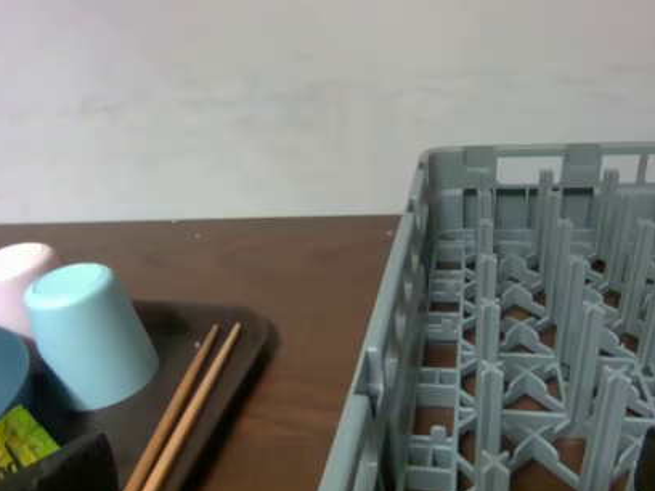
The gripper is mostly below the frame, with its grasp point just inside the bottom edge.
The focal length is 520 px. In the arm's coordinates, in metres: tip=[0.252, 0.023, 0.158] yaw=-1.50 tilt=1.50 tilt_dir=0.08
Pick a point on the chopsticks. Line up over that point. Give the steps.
Chopsticks: at (185, 422)
Going straight down, the gripper lands: below the image
Error right in the image ≈ -0.135 m
Error up in the image ≈ 0.179 m
Image right, in the arm's axes = (cos(yaw), sin(yaw)) = (cos(-1.50), sin(-1.50)) = (0.071, -0.997)
Image up, in the arm's axes = (-sin(yaw), cos(yaw)) = (0.997, 0.071)
Move = error right × image right + error up × image up = -0.135 × (0.071, -0.997) + 0.179 × (0.997, 0.071) = (0.169, 0.147) m
Target = tip + move = (0.252, 0.023) + (0.169, 0.147) = (0.421, 0.170) m
Length of the move = √(0.169² + 0.147²) = 0.224 m
Already lined up (within 0.02 m)? 0.224 ≥ 0.02, so no
